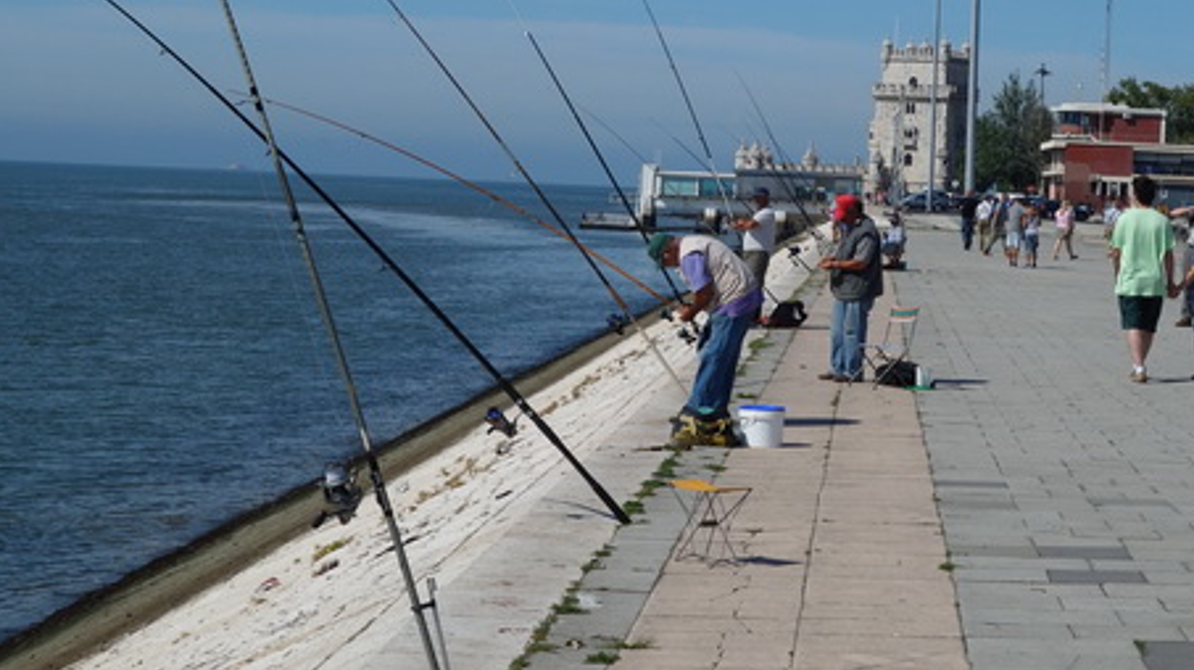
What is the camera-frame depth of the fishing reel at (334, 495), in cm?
740.2
